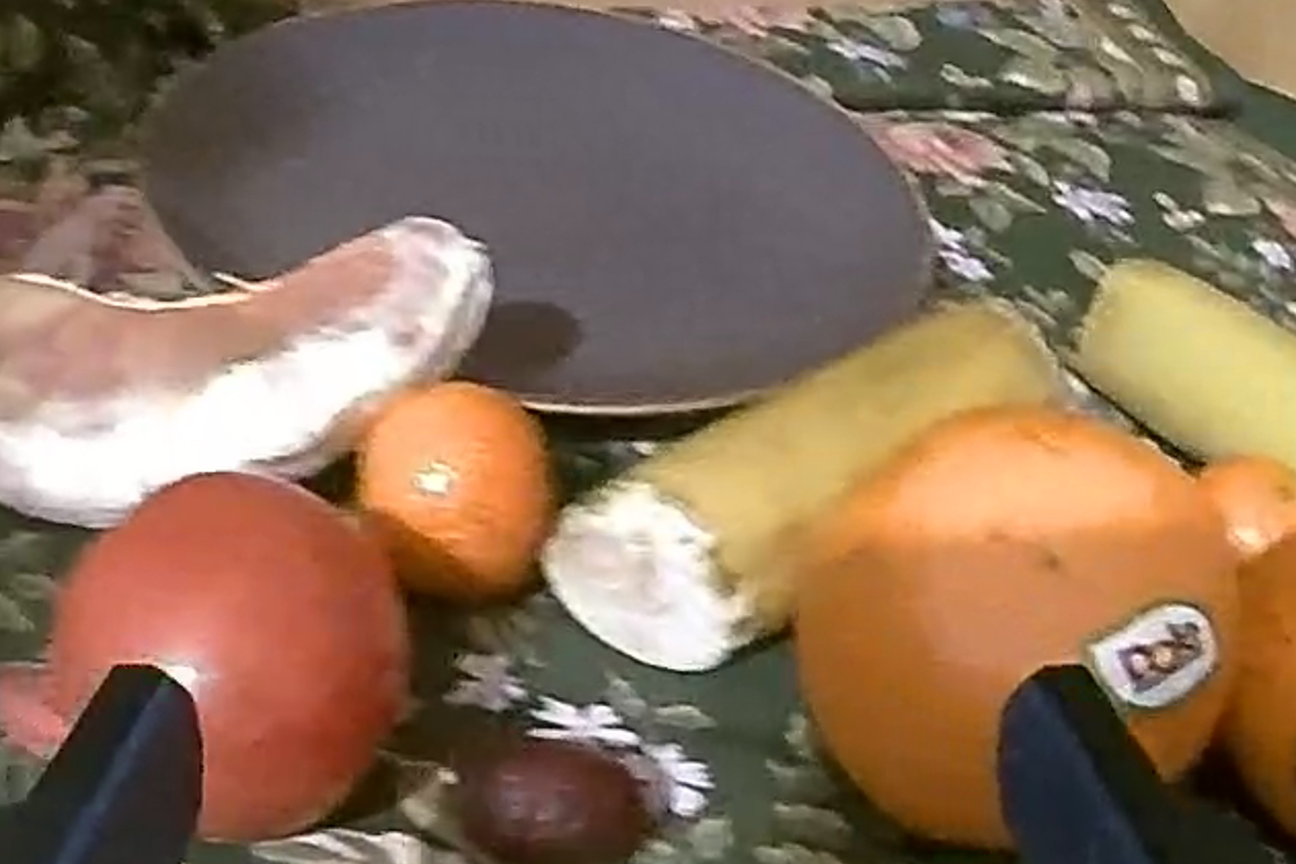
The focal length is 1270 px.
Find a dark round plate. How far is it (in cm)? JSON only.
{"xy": [687, 226], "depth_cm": 31.9}
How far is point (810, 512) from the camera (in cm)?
20.1
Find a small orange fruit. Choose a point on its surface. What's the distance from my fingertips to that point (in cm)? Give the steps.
Where the fingertips would meet: at (597, 682), depth ≈ 13.1 cm
Small orange fruit: at (448, 477), depth ≈ 20.0 cm
Ahead = object depth - fingertip depth = 20.0 - 13.1 = 6.9 cm
Right of the fingertips ≈ -2.4 cm
Down from the fingertips ≈ -1.5 cm
Distance = √(ahead² + right² + down²) = √(6.9² + (-2.4)² + (-1.5)²) = 7.5 cm
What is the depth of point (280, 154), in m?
0.309
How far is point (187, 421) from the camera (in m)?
0.202
